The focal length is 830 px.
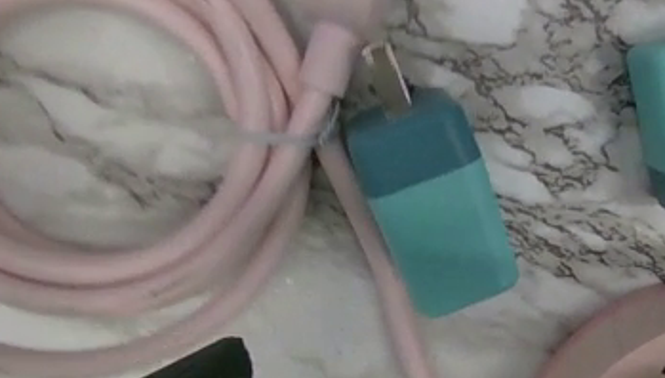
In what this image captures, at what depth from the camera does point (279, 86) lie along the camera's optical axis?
0.20 metres

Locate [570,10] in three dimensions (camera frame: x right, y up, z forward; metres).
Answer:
(0.062, 0.047, 0.212)

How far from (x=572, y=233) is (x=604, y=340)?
0.105ft

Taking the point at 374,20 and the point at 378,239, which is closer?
the point at 374,20

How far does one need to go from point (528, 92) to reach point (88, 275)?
0.12 m

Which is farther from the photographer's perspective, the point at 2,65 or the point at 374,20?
the point at 2,65

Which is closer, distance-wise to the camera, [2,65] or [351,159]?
[351,159]

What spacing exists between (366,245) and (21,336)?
9.1 cm

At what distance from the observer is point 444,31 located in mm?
214

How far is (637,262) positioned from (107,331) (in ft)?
0.47

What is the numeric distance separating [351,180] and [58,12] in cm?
7.8

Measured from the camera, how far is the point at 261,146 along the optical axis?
0.20 metres

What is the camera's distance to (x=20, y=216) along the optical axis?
0.23 meters

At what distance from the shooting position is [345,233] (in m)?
0.23

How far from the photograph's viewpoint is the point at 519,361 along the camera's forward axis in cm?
23.1

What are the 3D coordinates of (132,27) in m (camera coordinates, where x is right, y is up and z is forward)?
(-0.046, 0.038, 0.216)

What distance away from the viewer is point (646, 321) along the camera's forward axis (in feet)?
0.67

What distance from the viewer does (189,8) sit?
0.662ft

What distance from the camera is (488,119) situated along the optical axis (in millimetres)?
218

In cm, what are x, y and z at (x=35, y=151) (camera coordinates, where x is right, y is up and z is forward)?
(-7.0, 0.8, 22.4)

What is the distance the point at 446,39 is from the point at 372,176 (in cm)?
4.3
